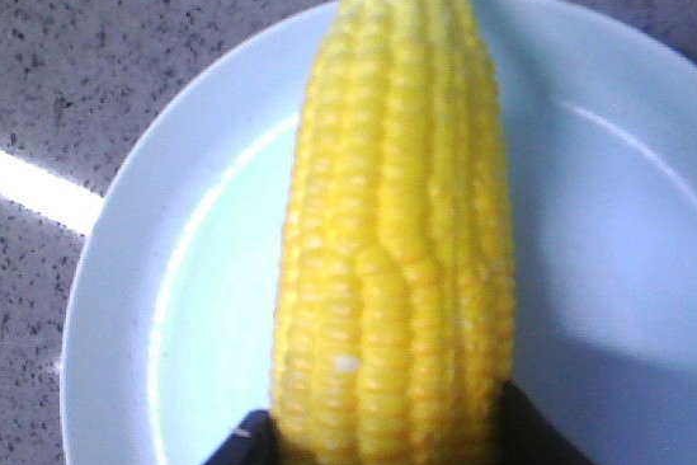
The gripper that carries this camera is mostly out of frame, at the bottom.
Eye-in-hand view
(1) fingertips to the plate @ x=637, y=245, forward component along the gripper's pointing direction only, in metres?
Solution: ~0.030 metres
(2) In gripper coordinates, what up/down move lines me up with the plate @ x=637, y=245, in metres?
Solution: up 0.031 metres
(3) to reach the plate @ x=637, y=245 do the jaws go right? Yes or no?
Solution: yes
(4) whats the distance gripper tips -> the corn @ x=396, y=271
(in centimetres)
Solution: ~3.6 centimetres
